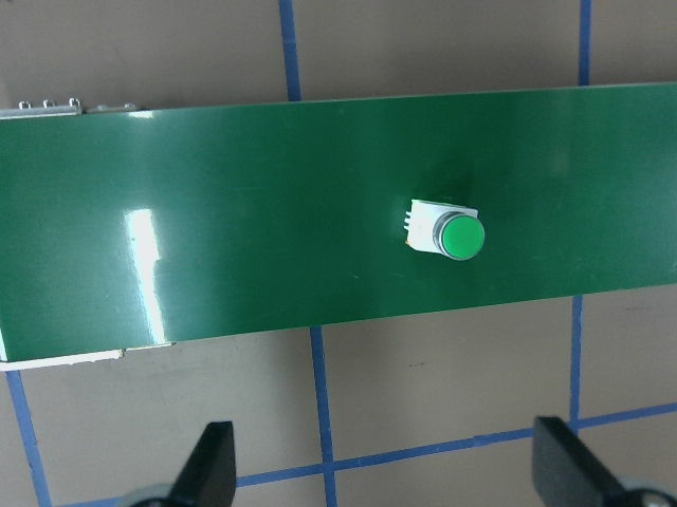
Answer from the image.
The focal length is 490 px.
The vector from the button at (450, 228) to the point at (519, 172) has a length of 3 inches.
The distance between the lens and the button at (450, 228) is 12 inches.
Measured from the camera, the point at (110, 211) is 12 inches away.
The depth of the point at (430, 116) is 13 inches.
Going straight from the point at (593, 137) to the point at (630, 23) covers 5 inches.
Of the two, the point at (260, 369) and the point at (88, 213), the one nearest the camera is the point at (88, 213).
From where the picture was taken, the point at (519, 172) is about 14 inches away.
